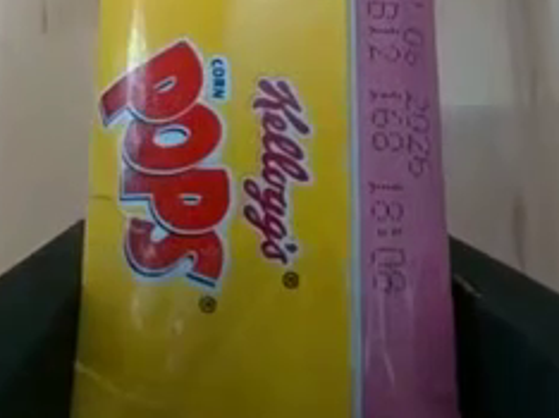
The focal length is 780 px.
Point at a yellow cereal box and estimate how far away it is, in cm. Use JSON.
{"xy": [266, 380], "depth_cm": 7.6}
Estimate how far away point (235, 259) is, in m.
0.079
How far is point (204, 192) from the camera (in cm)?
8.2
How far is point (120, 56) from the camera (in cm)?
8.9
